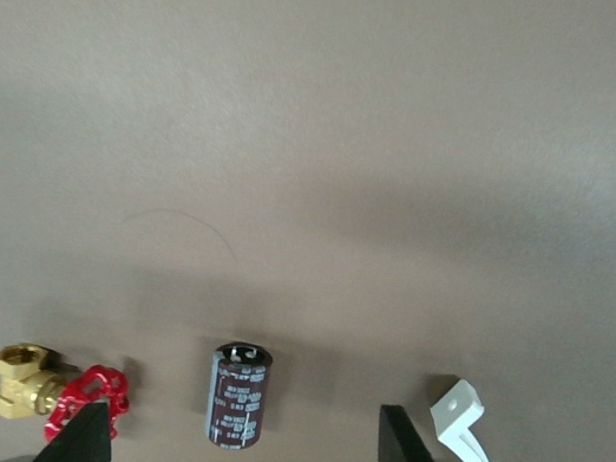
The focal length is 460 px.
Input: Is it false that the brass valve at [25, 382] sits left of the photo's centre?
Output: No
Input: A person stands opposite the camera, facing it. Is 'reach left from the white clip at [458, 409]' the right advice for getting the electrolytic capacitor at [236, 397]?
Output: No
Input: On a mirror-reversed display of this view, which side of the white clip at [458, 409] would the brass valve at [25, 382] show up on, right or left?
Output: Right
